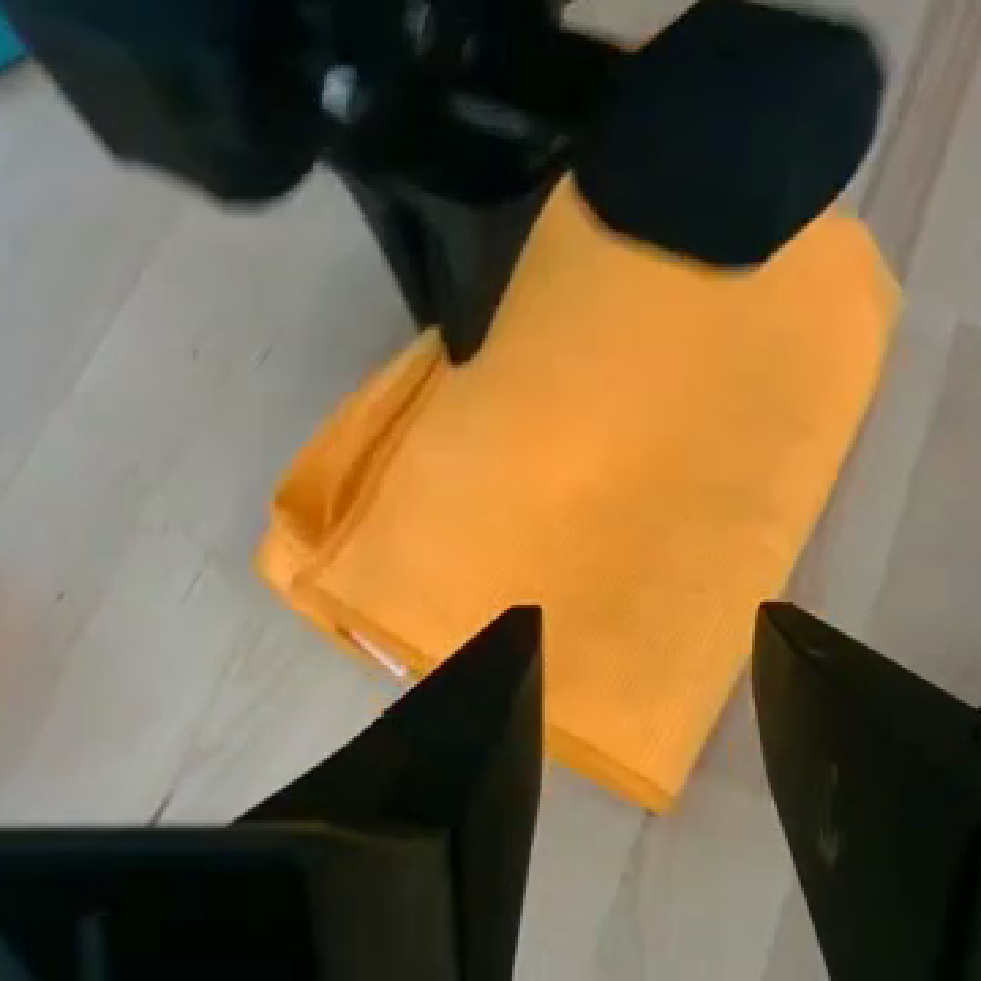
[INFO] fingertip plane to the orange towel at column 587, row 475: 18cm.
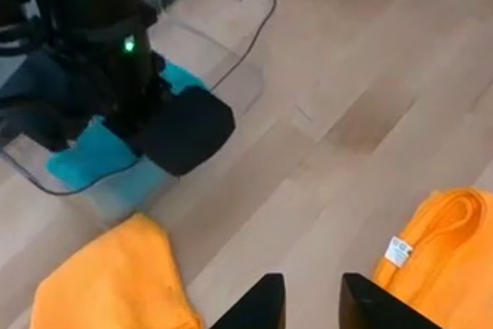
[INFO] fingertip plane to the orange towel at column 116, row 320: 23cm.
